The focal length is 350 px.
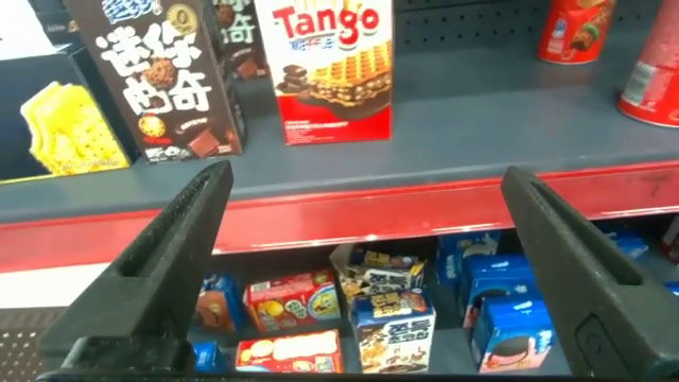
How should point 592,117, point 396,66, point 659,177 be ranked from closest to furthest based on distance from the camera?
1. point 659,177
2. point 592,117
3. point 396,66

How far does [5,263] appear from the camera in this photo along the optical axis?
0.29m

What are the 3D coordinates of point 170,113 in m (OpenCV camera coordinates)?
(-0.142, -0.068, 0.288)

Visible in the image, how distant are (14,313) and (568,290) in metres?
0.37

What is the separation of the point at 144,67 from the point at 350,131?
0.557ft

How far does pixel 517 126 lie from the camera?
32.2 centimetres

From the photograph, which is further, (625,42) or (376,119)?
(625,42)

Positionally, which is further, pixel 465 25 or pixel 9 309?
pixel 465 25

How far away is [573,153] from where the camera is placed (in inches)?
11.11

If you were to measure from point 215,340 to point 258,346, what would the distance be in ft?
0.48

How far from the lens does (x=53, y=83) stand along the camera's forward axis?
270 mm

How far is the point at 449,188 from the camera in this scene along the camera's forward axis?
27.1 centimetres

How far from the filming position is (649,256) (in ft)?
2.28

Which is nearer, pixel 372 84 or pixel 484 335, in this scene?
pixel 372 84

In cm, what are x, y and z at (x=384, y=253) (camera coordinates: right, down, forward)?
(6.8, 9.2, 55.7)

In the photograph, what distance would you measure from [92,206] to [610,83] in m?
0.52

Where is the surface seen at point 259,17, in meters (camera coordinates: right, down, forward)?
(-0.060, -0.128, 0.251)

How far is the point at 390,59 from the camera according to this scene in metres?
0.27

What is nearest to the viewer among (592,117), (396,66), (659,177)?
(659,177)

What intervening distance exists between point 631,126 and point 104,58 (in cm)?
43.9

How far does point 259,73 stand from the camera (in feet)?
1.50

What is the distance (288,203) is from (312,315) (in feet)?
1.30

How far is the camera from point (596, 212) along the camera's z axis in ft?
0.91
